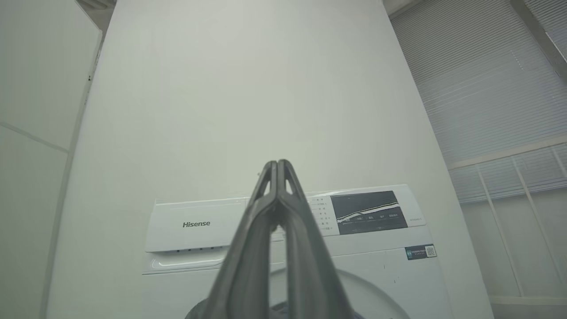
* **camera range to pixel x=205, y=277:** 41 centimetres
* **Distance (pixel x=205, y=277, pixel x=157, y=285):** 8 centimetres
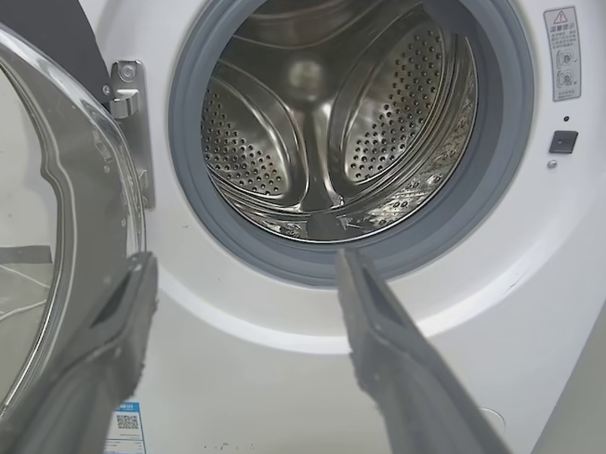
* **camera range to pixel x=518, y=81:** 43 centimetres
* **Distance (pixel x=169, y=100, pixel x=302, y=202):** 49 centimetres
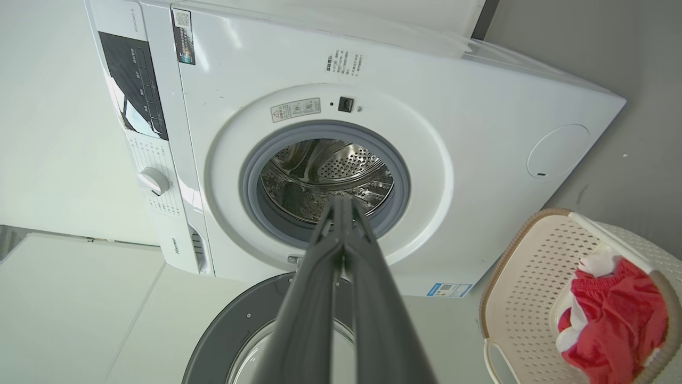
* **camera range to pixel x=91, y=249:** 124 centimetres
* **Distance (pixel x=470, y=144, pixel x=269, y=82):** 34 centimetres
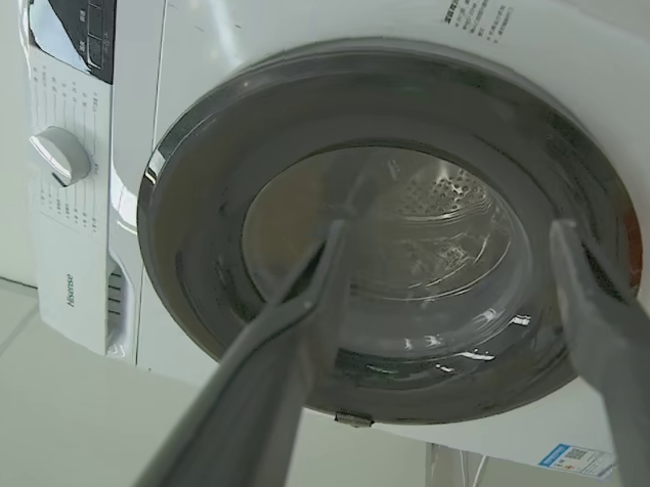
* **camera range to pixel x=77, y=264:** 64 centimetres
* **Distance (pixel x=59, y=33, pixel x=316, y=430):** 125 centimetres
